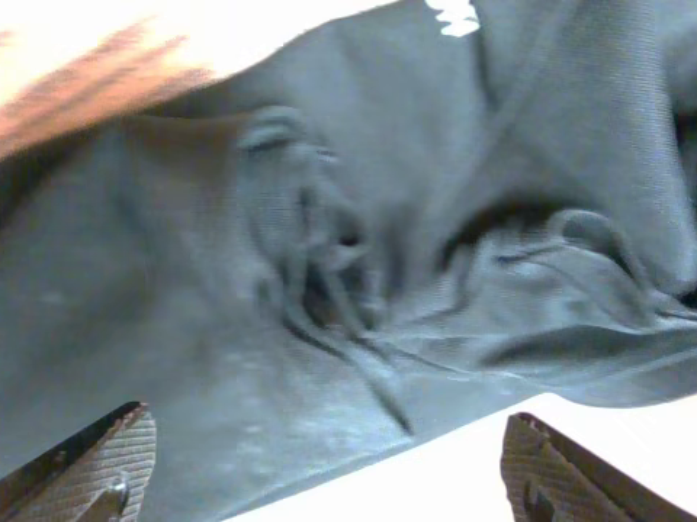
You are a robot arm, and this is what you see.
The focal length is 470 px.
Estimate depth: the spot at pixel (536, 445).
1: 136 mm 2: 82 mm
2: 82 mm
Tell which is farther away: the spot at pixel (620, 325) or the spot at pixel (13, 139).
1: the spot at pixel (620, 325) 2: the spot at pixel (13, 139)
1: the spot at pixel (620, 325)
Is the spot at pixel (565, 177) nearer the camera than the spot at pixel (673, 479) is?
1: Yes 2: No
1: Yes
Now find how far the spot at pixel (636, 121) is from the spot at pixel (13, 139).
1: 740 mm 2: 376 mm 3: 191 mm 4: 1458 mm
3: 191 mm
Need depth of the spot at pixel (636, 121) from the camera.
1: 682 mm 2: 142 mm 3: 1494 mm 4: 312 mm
2: 142 mm
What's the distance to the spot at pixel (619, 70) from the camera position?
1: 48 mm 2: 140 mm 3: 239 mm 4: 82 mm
2: 140 mm
